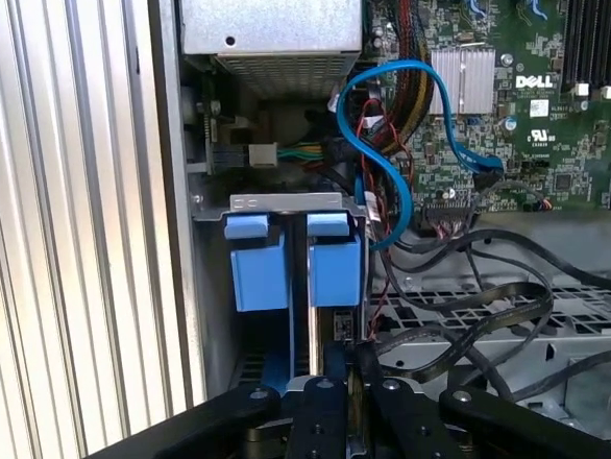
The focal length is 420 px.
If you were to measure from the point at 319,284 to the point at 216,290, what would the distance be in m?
0.06

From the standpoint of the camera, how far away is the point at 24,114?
0.30 metres

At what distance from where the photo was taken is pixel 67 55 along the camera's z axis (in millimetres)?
299

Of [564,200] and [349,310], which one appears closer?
[349,310]

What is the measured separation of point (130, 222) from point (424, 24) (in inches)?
10.17

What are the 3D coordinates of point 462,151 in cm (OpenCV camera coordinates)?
(11.4, -5.6, 29.7)

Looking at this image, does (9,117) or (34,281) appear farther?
(34,281)

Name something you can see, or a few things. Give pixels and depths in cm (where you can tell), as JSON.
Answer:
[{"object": "light blue cable", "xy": [391, 169]}, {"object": "disk", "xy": [335, 272], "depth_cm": 16.9}, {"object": "motherboard", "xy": [543, 99], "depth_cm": 29.1}]

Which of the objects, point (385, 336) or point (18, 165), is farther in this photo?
point (18, 165)

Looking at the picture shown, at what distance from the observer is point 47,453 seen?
34.9 centimetres

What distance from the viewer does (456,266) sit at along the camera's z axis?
32.6 cm

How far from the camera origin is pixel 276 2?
141mm

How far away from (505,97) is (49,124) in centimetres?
33.2

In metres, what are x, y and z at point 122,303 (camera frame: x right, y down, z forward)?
(-0.146, 0.059, 0.331)

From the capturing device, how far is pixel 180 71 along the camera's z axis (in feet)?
0.48

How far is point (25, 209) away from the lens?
31.6cm

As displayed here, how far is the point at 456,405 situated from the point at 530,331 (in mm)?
181

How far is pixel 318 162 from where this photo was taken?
243 millimetres
